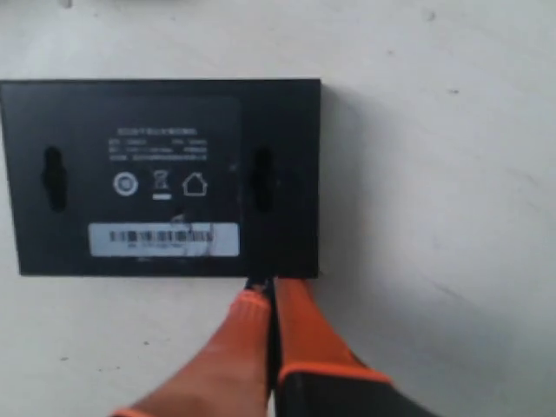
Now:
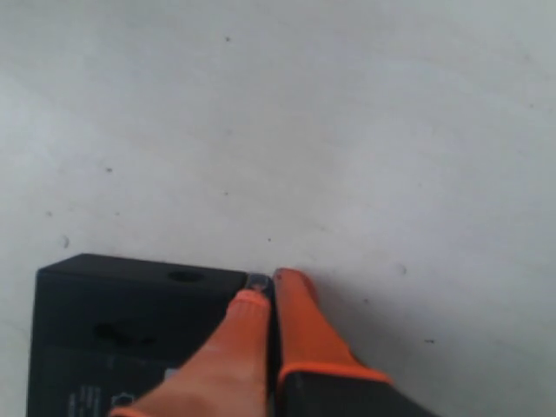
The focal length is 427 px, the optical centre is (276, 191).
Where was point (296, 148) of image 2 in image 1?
out of view
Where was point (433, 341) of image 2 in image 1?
[457, 94]
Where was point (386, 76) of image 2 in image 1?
out of view
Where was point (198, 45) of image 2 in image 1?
out of view
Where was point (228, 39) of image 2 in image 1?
out of view
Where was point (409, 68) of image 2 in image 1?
out of view
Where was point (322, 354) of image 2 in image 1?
on the gripper
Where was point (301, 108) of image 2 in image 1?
out of view
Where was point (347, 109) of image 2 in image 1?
out of view
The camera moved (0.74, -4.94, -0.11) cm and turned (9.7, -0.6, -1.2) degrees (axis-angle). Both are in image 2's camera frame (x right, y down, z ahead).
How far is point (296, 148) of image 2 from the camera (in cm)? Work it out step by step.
Match in image 1: out of view, so can't triangulate
Estimated depth ~ 12.6 cm
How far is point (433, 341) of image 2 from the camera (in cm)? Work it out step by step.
Match in image 1: (457, 94)
Lens distortion: small
Corrected for the turn = (457, 94) rotated by (-9.7, 0.6, 1.2) degrees = (459, 171)
Shift in y = 171 - 341 = -170 px
Pixels from centre = 171 - 191 = -20 px
Depth = (focal length * move down - pixels from centre * move ahead) / shift = (427 * (-4.94) - (-20) * (-0.11)) / (-170) = (-2109.38 - 2.2) / (-170) = -2111.58 / (-170) = 12.4 cm
